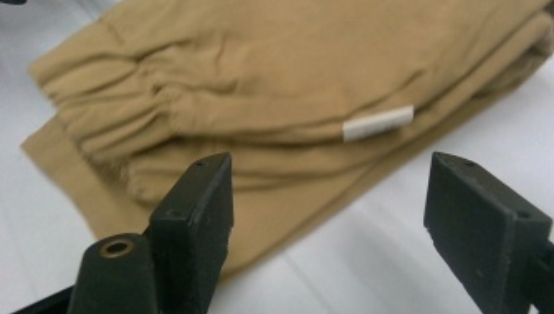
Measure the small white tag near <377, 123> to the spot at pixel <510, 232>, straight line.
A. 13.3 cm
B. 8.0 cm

B

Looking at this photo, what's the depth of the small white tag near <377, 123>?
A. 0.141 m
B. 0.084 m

A

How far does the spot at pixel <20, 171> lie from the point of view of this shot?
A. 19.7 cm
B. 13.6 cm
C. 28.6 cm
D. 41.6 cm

A

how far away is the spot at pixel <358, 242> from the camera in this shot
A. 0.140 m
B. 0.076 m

A

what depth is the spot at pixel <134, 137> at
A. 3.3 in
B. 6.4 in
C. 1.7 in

B

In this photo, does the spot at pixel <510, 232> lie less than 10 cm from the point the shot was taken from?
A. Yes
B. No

A

